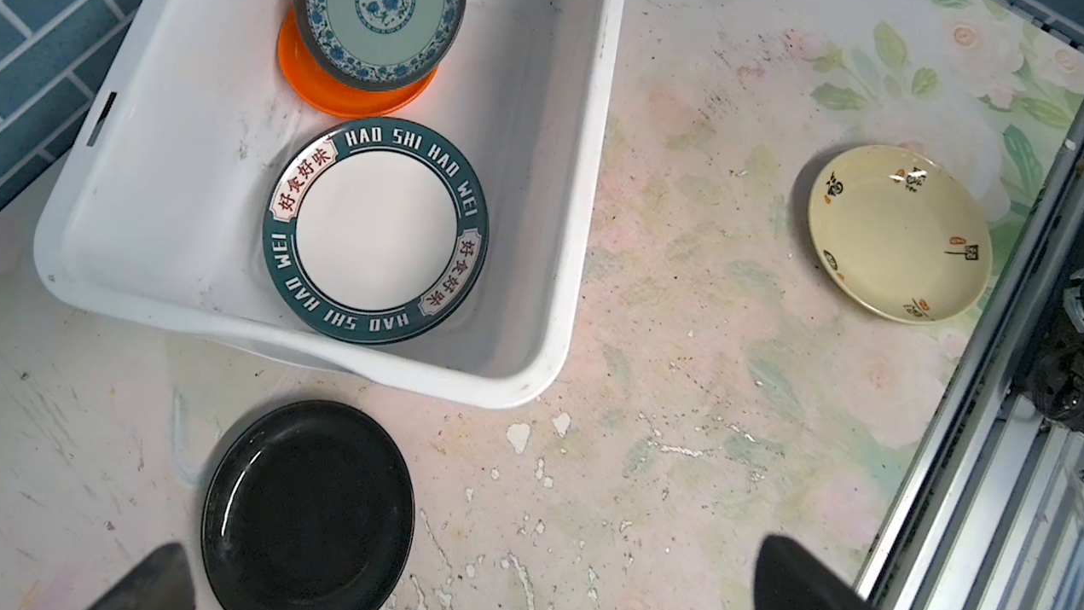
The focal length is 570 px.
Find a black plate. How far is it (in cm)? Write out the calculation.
Pixel: (307, 511)
Edges: (201, 523), (412, 523)
Size in the image = 412 - 201 = 211 px
True size: about 14.9 cm
Distance from the camera = focal length * true size / size in the image = 570 * 14.9 / 211 = 40.3 cm
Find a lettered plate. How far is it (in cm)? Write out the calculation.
Pixel: (375, 216)
Edges: (263, 231), (487, 231)
Size in the image = 487 - 263 = 224 px
True size: about 17.8 cm
Distance from the camera = focal length * true size / size in the image = 570 * 17.8 / 224 = 45.3 cm
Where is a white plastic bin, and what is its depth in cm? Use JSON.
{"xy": [147, 230], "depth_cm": 39.6}
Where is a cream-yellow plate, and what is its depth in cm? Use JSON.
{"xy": [898, 226], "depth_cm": 50.2}
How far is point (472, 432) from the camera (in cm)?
44.4
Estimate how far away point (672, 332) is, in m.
0.470
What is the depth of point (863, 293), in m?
0.483
